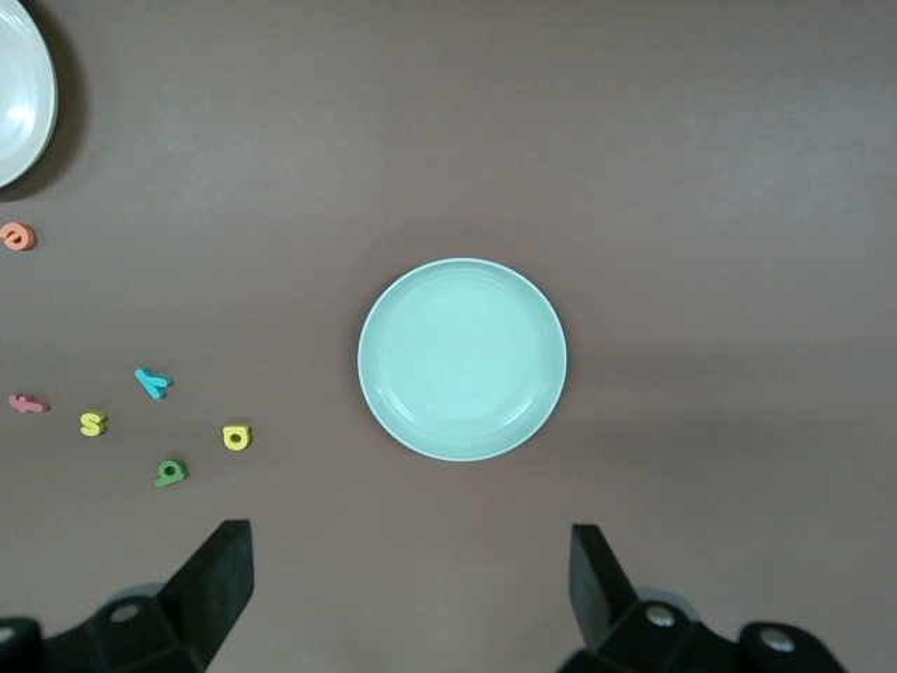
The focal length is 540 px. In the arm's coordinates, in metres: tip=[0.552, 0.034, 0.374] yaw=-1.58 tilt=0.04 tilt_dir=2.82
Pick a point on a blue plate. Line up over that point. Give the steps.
Blue plate: pixel (463, 349)
Going straight down, the gripper lands at: (442, 340)
Error right in the picture ≈ 0.020 m
Error up in the picture ≈ -0.010 m
Picture right, in the arm's axes = (cos(yaw), sin(yaw)) = (cos(-1.58), sin(-1.58)) = (-0.009, -1.000)
Picture up, in the arm's axes = (-sin(yaw), cos(yaw)) = (1.000, -0.009)
Move = error right · picture right + error up · picture up = 0.020 · (-0.009, -1.000) + (-0.010) · (1.000, -0.009) = (-0.010, -0.020) m
Target = tip + move = (0.552, 0.034) + (-0.010, -0.020) = (0.542, 0.014) m
Distance to move = √((-0.010)² + (-0.020)²) = 0.022 m
Lined up before the move (within 0.02 m)? 0.022 ≥ 0.02, so no
